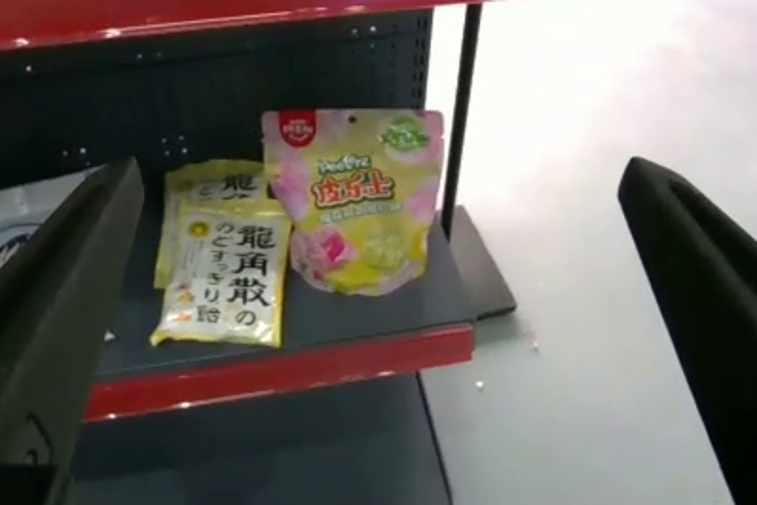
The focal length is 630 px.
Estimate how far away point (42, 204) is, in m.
0.713
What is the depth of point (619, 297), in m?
1.285
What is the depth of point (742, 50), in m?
1.833
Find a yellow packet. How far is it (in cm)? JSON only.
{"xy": [224, 289], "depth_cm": 67.3}
